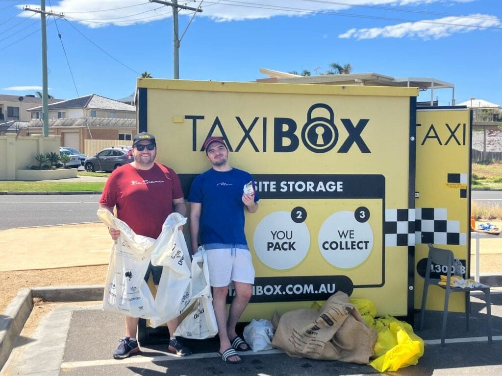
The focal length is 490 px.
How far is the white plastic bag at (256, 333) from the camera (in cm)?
439.1
